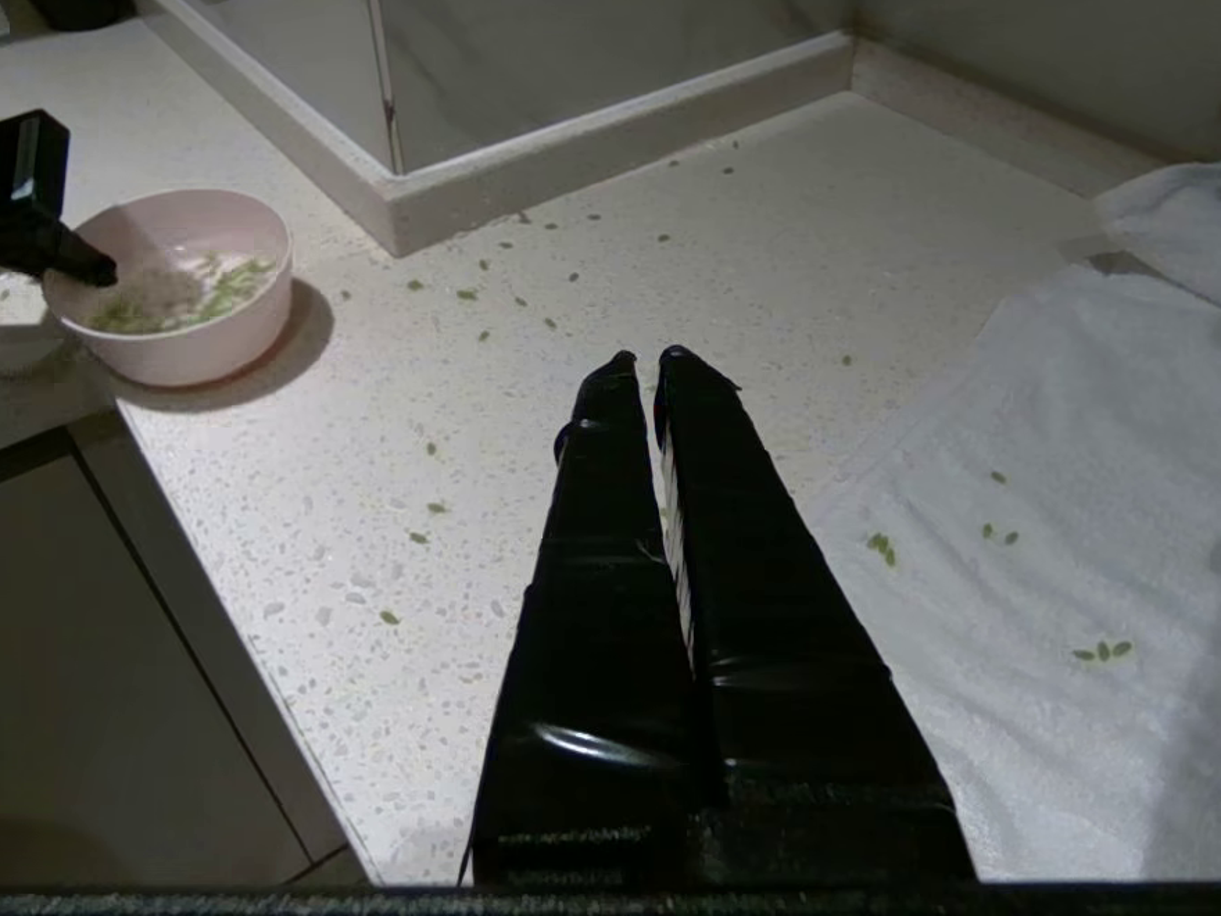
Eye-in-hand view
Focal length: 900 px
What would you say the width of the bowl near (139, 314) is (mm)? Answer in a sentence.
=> The bowl near (139, 314) is roughly 117 mm across.
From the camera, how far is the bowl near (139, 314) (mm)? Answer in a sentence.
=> The camera sees the bowl near (139, 314) at a depth of 479 mm.
